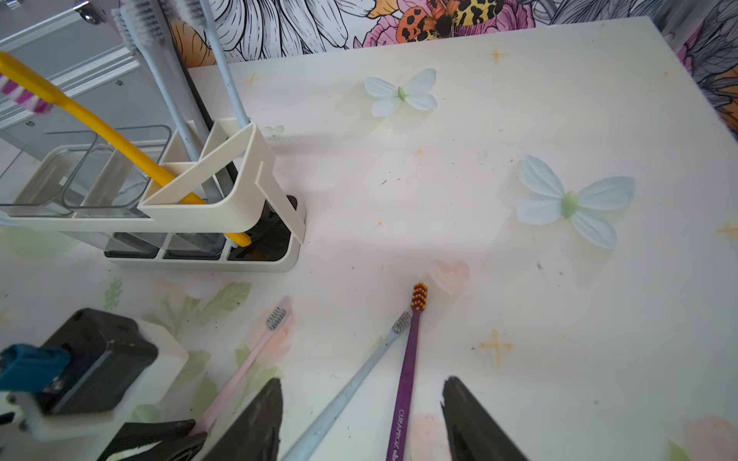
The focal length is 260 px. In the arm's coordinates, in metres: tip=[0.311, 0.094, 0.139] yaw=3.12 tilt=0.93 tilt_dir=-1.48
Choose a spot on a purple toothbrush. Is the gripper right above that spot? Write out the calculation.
Purple toothbrush: at (408, 375)
Where the gripper would land: (388, 383)
Gap right in the picture ≈ 0.016 m
Gap up in the picture ≈ 0.005 m
Picture right, in the arm's axes = (cos(yaw), sin(yaw)) = (cos(3.12), sin(3.12)) = (-1.000, 0.022)
Picture up, in the arm's axes = (-sin(yaw), cos(yaw)) = (-0.022, -1.000)
Move = gap right × picture right + gap up × picture up = 0.016 × (-1.000, 0.022) + 0.005 × (-0.022, -1.000) = (-0.016, -0.005) m
Goal = tip + move = (0.311, 0.094) + (-0.016, -0.005) = (0.295, 0.089) m
Distance to move = √((-0.016)² + (-0.005)²) = 0.017 m
Lined up (within 0.02 m)? 0.017 < 0.02, so yes
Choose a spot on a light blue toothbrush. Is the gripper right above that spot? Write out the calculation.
Light blue toothbrush: at (351, 383)
Where the gripper would land: (388, 383)
Gap right in the picture ≈ -0.032 m
Gap up in the picture ≈ -0.001 m
Picture right, in the arm's axes = (cos(yaw), sin(yaw)) = (cos(3.12), sin(3.12)) = (-1.000, 0.022)
Picture up, in the arm's axes = (-sin(yaw), cos(yaw)) = (-0.022, -1.000)
Move = gap right × picture right + gap up × picture up = -0.032 × (-1.000, 0.022) + (-0.001) × (-0.022, -1.000) = (0.032, 0.000) m
Goal = tip + move = (0.311, 0.094) + (0.032, 0.000) = (0.343, 0.094) m
Distance to move = √(0.032² + 0.000²) = 0.032 m
Lined up (within 0.02 m)? 0.032 ≥ 0.02, so no
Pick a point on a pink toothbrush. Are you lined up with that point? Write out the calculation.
Pink toothbrush: at (243, 367)
Where the gripper would land: (388, 383)
Gap right in the picture ≈ -0.133 m
Gap up in the picture ≈ 0.010 m
Picture right, in the arm's axes = (cos(yaw), sin(yaw)) = (cos(3.12), sin(3.12)) = (-1.000, 0.022)
Picture up, in the arm's axes = (-sin(yaw), cos(yaw)) = (-0.022, -1.000)
Move = gap right × picture right + gap up × picture up = -0.133 × (-1.000, 0.022) + 0.010 × (-0.022, -1.000) = (0.133, -0.013) m
Goal = tip + move = (0.311, 0.094) + (0.133, -0.013) = (0.444, 0.081) m
Distance to move = √(0.133² + (-0.013)²) = 0.134 m
Lined up (within 0.02 m)? 0.134 ≥ 0.02, so no
